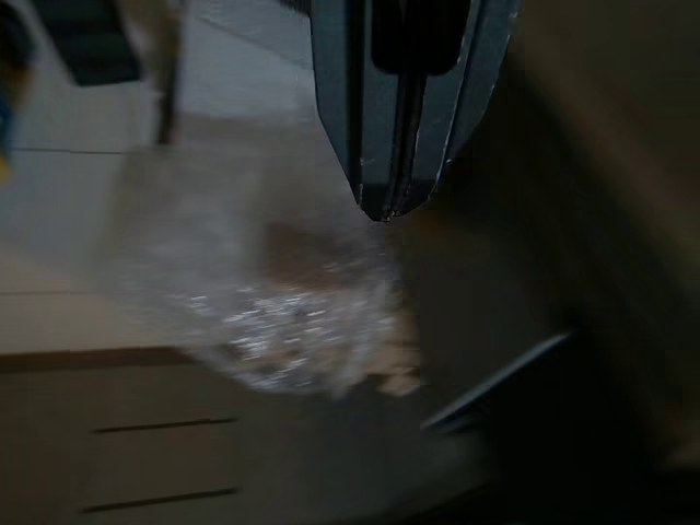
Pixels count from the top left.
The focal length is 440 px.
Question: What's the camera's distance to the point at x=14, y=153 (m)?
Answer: 0.908 meters

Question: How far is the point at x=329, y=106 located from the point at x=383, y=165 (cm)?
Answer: 1.6 centimeters

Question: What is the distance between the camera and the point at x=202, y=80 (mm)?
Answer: 510 millimeters

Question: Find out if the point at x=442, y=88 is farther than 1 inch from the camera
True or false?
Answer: true

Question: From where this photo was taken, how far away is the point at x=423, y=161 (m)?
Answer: 0.083 meters

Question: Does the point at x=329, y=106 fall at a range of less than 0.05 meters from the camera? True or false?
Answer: false

